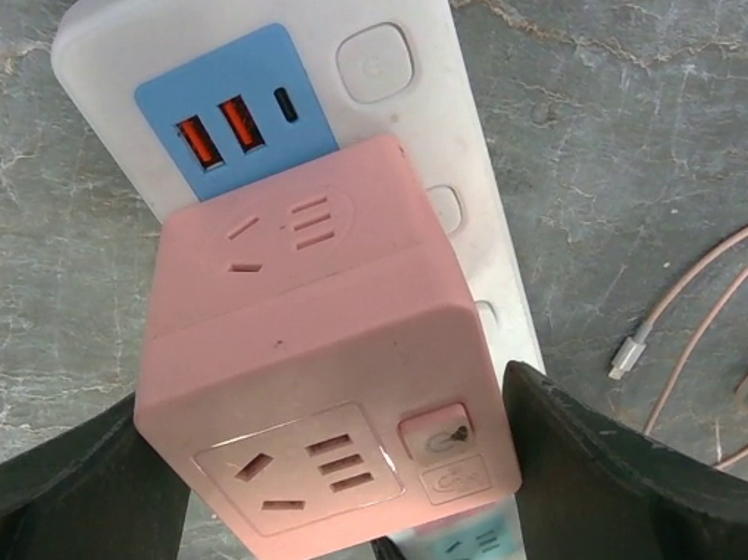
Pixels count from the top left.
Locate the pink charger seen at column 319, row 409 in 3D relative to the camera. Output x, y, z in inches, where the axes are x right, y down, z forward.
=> (-0.3, 0.8, 4.3)
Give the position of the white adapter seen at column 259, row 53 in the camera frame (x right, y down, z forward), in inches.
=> (-0.8, -2.0, 5.3)
